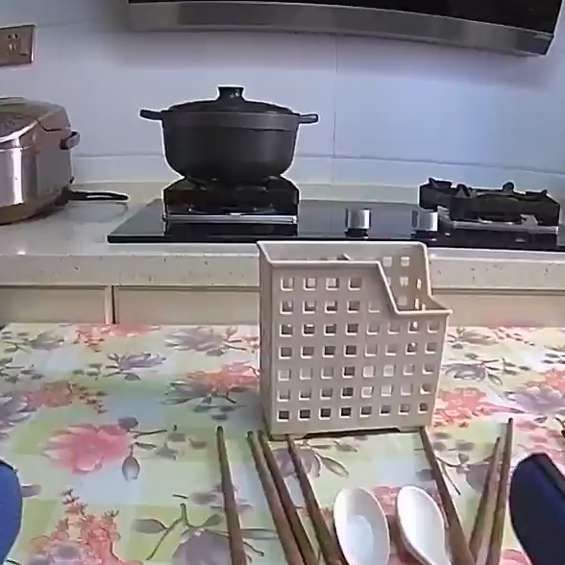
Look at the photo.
What's farther from the viewpoint: the black pot at column 238, row 139 or the white basket?
black pot
Tell me the distance between the camera and the chopstick at column 307, row 490. [inches] A rough figure will do.
16
In the real world, how wide is the white basket in inches? A rough figure will do.
6
